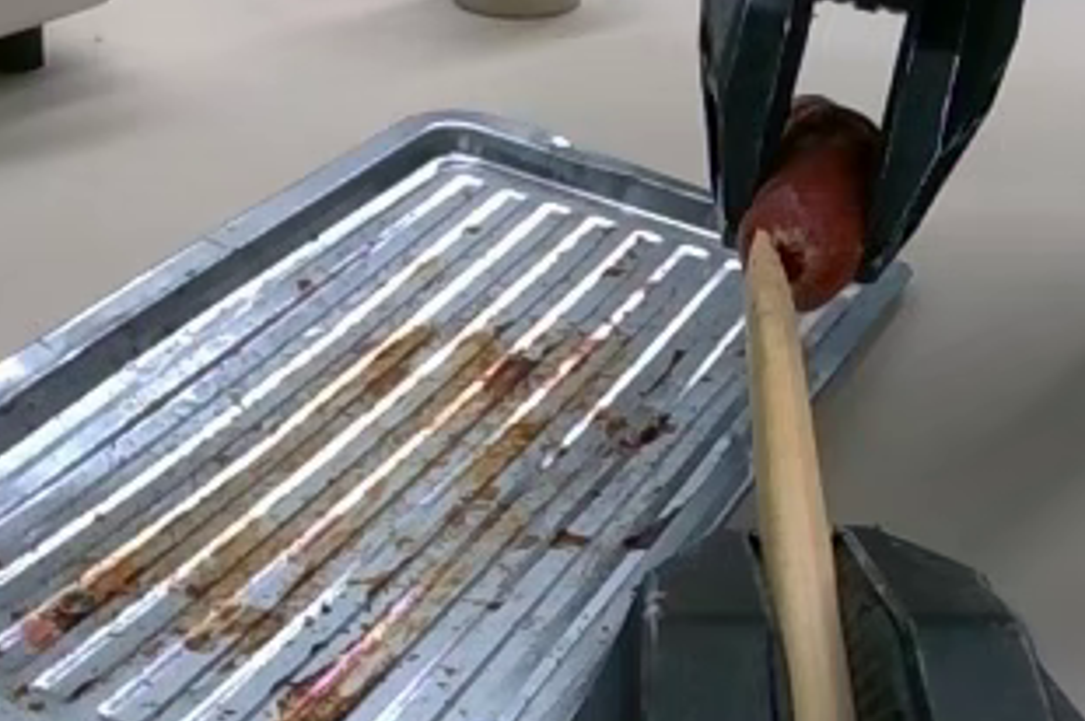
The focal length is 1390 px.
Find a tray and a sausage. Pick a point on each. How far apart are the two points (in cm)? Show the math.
Tray: pixel (250, 582), depth ≈ 23.3 cm
Sausage: pixel (810, 204), depth ≈ 18.8 cm
Gap across the image ≈ 10.6 cm
Depth gap = 23.3 − 18.8 = 4.5 cm
Distance = √(gap across the image² + depth gap²) = √(10.6² + 4.5²) = 11.5 cm
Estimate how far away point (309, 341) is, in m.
0.295
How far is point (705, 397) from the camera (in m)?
0.289
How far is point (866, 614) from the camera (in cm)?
8.4
